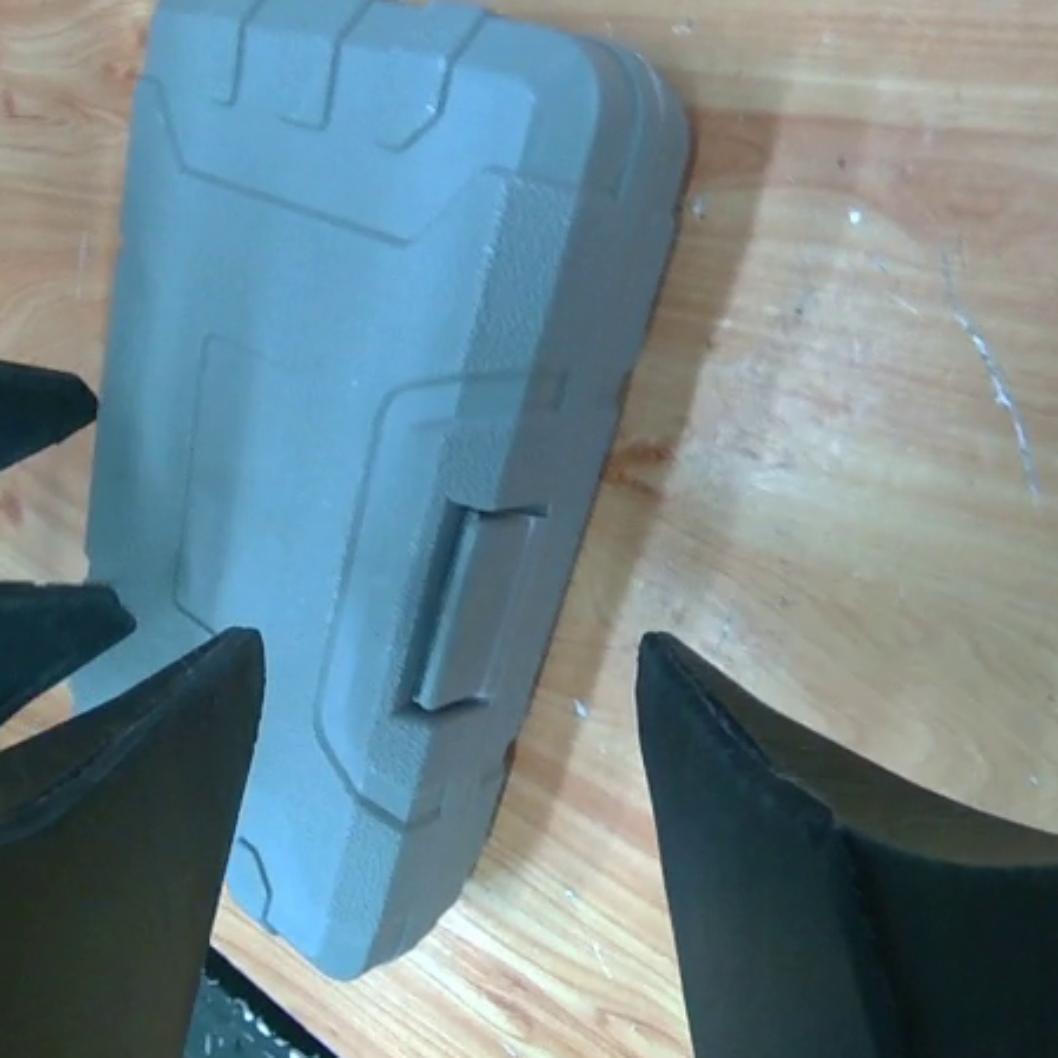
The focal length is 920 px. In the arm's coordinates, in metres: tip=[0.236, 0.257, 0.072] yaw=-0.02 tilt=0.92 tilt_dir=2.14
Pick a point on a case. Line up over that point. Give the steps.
Case: at (328, 378)
Where the gripper would land: (620, 596)
Gap right in the picture ≈ -0.036 m
Gap up in the picture ≈ 0.045 m
Picture right, in the arm's axes = (cos(yaw), sin(yaw)) = (cos(-0.02), sin(-0.02)) = (1.000, -0.020)
Picture up, in the arm's axes = (-sin(yaw), cos(yaw)) = (0.020, 1.000)
Move = gap right × picture right + gap up × picture up = -0.036 × (1.000, -0.020) + 0.045 × (0.020, 1.000) = (-0.035, 0.046) m
New position = tip + move = (0.236, 0.257) + (-0.035, 0.046) = (0.201, 0.303) m
Distance to move = √((-0.035)² + 0.046²) = 0.058 m
Lined up to begin with (within 0.02 m)? 0.058 ≥ 0.02, so no
